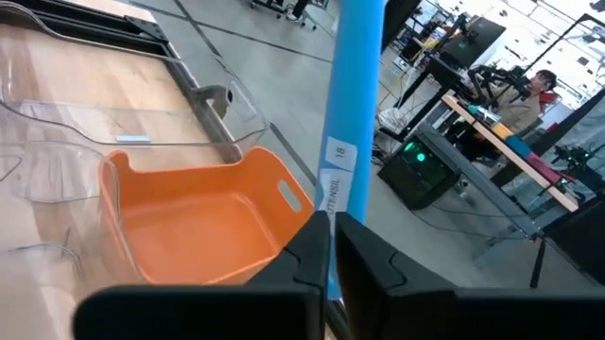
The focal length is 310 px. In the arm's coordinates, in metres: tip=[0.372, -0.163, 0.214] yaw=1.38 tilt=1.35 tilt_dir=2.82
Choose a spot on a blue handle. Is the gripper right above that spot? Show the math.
Blue handle: pixel (352, 112)
Where the gripper would land: (332, 223)
Error right in the picture ≈ -0.016 m, ignoring height (the point only appears right of the landing spot because of the viewpoint)
Error up in the picture ≈ 0.006 m
Picture right, in the arm's axes = (cos(yaw), sin(yaw)) = (cos(1.38), sin(1.38)) = (0.190, 0.982)
Picture up, in the arm's axes = (-sin(yaw), cos(yaw)) = (-0.982, 0.190)
Move = error right × picture right + error up × picture up = -0.016 × (0.190, 0.982) + 0.006 × (-0.982, 0.190) = (-0.009, -0.015) m
Target = tip + move = (0.372, -0.163) + (-0.009, -0.015) = (0.363, -0.178) m
Distance to move = √((-0.009)² + (-0.015)²) = 0.017 m
Lined up (within 0.02 m)? 0.017 < 0.02, so yes
